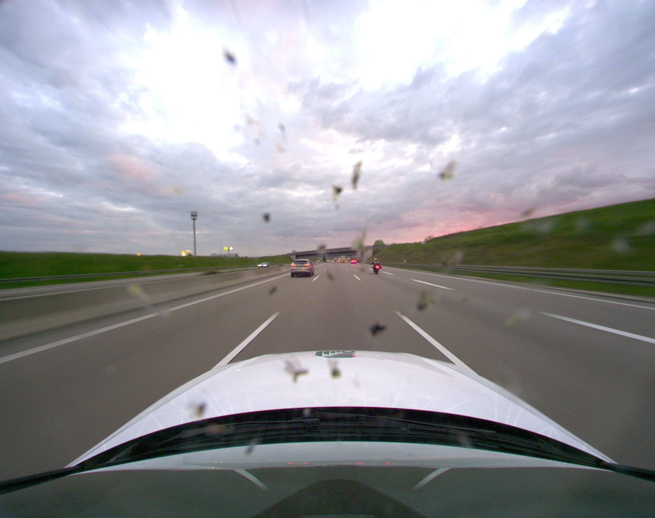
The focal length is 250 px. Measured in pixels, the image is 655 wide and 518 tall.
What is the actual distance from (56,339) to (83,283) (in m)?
26.8

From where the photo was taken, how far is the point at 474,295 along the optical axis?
10.2 m

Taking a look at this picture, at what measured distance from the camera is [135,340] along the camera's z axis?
498 cm

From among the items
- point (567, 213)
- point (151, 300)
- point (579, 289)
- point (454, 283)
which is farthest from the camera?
point (567, 213)

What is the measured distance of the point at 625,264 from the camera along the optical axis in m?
12.5

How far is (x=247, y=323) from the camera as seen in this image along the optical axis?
6229mm

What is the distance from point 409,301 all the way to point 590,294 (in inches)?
298

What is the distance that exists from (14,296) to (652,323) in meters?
15.0

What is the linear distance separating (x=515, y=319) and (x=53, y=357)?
9.58m

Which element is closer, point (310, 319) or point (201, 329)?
point (201, 329)

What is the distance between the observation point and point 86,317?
20.9 feet

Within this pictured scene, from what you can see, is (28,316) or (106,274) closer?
(28,316)

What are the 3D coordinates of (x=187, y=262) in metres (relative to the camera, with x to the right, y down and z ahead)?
(-30.53, 1.07, 51.65)

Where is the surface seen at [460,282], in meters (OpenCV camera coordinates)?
(8.19, 1.60, 15.67)

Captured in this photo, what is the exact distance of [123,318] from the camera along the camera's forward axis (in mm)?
6925

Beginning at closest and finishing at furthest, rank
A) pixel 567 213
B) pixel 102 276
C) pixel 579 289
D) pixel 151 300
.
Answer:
pixel 151 300 < pixel 579 289 < pixel 102 276 < pixel 567 213

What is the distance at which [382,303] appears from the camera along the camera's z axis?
28.3 feet

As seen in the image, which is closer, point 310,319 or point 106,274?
point 310,319

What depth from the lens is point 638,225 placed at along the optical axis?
47.1 feet

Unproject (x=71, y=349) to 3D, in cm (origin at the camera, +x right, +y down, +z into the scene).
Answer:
(-484, 168, 456)

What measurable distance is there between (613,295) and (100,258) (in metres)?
49.0

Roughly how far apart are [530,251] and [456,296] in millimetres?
13837

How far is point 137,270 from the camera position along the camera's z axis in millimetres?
36571
